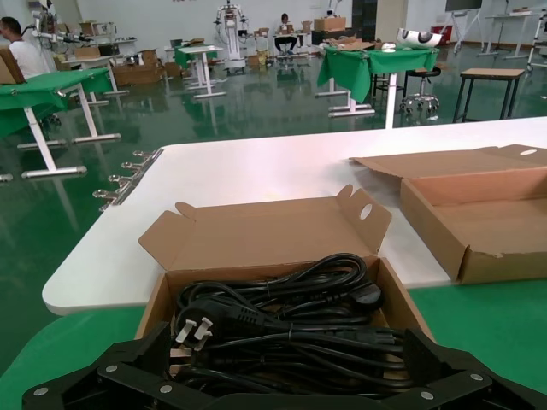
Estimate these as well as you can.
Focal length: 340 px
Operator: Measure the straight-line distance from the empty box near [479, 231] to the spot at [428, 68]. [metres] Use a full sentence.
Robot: The empty box near [479, 231] and the spot at [428, 68] sit about 2.47 m from each other.
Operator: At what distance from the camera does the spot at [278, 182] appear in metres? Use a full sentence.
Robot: From the lens, the spot at [278, 182] is about 0.67 m away.
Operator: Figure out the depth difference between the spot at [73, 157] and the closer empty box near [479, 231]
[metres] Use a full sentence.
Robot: How much farther the spot at [73, 157] is than the empty box near [479, 231] from the camera: 2.87 m.
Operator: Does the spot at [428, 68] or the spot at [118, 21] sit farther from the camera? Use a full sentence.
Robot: Measured from the camera, the farther of the spot at [428, 68] and the spot at [118, 21] is the spot at [118, 21].
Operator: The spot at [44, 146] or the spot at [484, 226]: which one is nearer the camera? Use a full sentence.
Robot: Between the spot at [44, 146] and the spot at [484, 226], the one more in the foreground is the spot at [484, 226].
